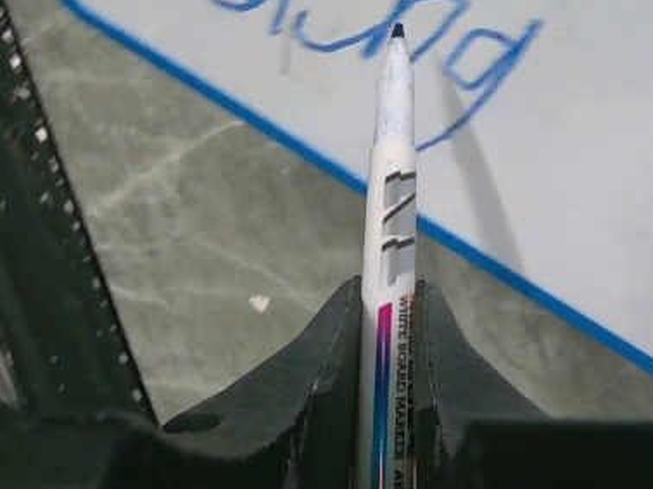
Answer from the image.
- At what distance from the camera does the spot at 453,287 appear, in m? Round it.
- 0.34m
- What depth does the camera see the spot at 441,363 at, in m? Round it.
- 0.10m
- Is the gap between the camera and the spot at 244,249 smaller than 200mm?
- no
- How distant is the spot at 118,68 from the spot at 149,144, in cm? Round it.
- 4cm
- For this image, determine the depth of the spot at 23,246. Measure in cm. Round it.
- 37cm
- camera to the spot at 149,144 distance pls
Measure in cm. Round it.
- 35cm
